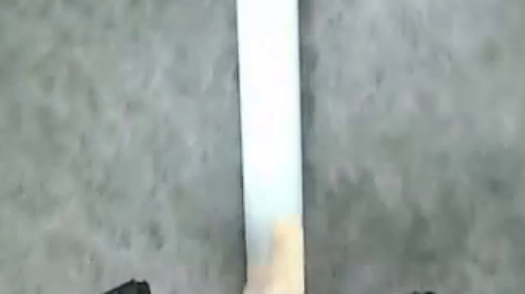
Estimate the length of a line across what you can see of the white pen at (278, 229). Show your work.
Actual size ≈ 1.2 cm
Edge pixels: (245, 230), (303, 229)
Size in pixels = √((303 - 245)² + (230 - 229)²) = 58 px
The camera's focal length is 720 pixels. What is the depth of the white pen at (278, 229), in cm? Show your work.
Depth = focal length · actual size / size in pixels = 720 · 1.2 / 58 = 14.9 cm
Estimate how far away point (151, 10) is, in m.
0.15
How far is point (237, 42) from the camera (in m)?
0.15
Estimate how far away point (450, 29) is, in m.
0.15
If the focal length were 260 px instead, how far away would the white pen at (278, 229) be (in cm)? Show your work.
Depth = focal length · actual size / size in pixels = 260 · 1.2 / 58 = 5.4 cm
